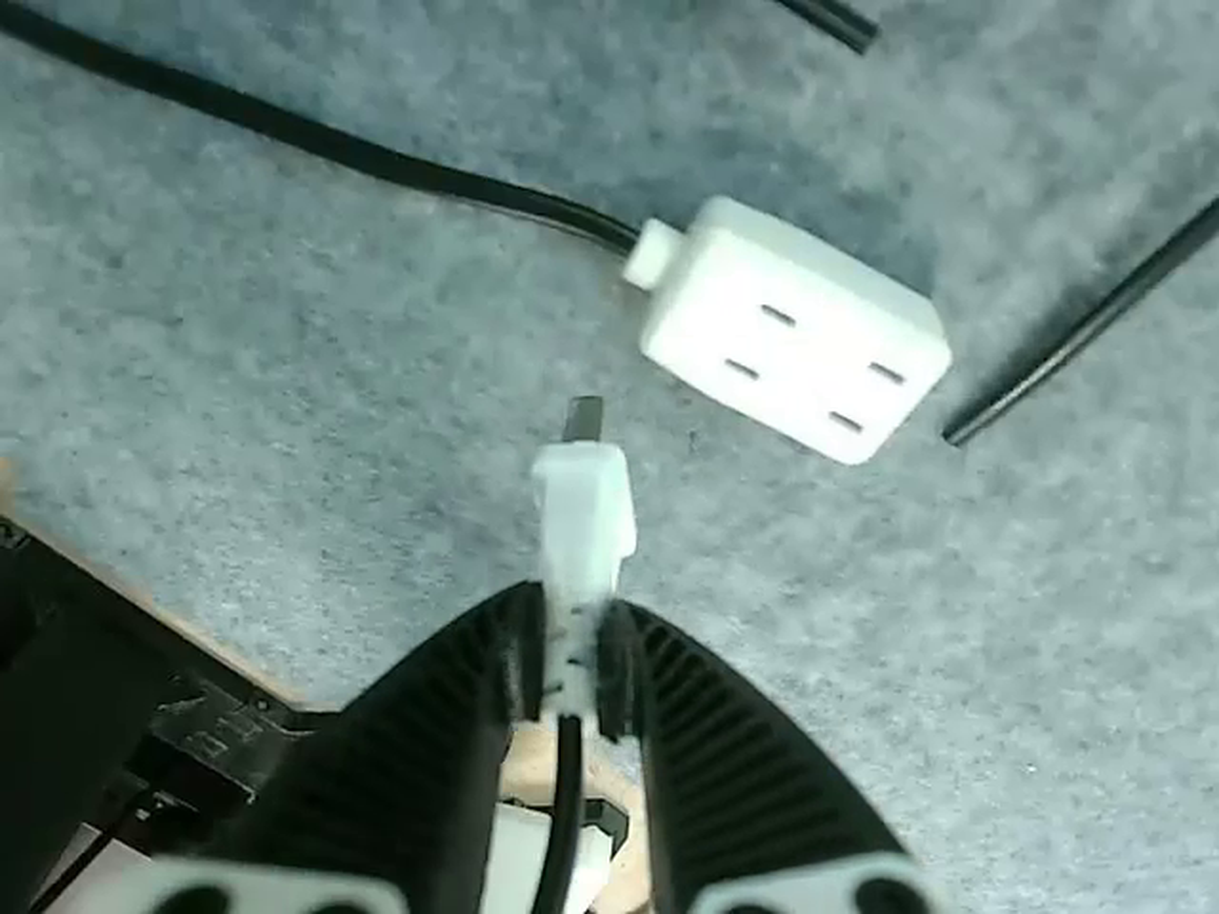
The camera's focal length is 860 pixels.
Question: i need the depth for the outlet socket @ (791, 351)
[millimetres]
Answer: 146

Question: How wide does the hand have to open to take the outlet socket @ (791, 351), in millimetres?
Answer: 33

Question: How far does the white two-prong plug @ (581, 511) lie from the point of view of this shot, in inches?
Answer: 5.2

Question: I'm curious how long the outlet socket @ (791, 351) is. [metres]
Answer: 0.056

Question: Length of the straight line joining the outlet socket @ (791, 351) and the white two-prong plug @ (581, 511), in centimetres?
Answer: 4.6

